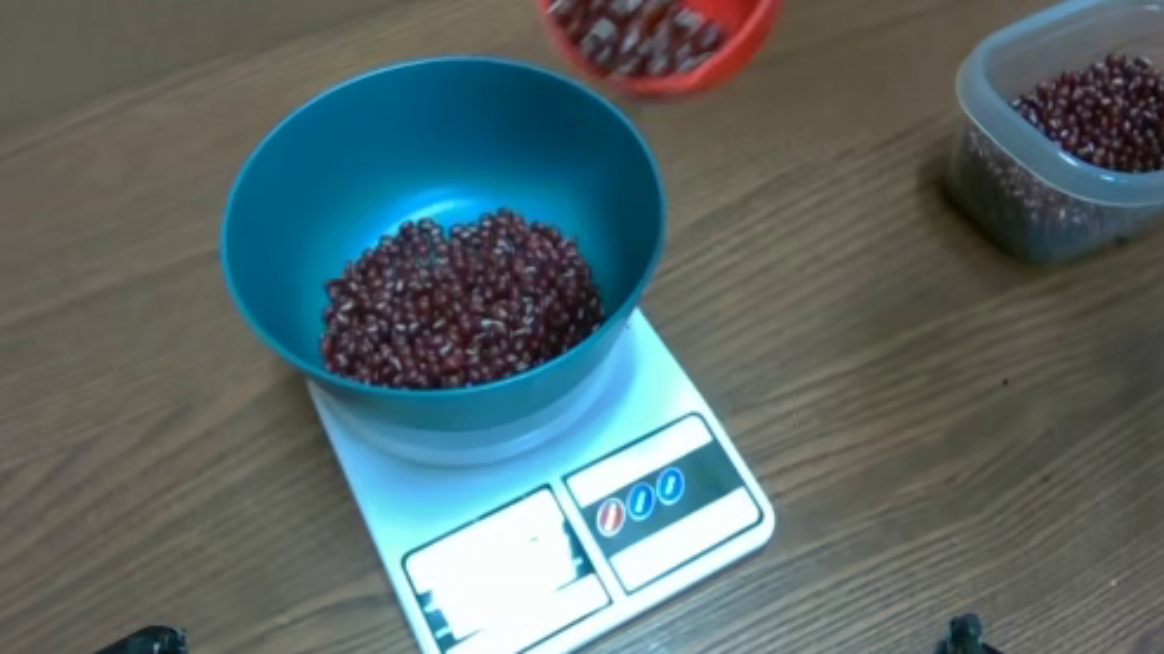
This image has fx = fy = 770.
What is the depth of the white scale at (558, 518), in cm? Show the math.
Actual size ≈ 15.1 cm
Opposite edges: (379, 551), (698, 391)
Size in the image = √((698 − 379)² + (551 − 391)²) = 357 px
Depth = focal length × actual size ÷ size in the image = 770 × 15.1 ÷ 357 = 32.6 cm
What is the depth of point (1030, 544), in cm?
32.8
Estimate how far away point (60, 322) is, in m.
0.394
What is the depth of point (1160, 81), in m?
0.414
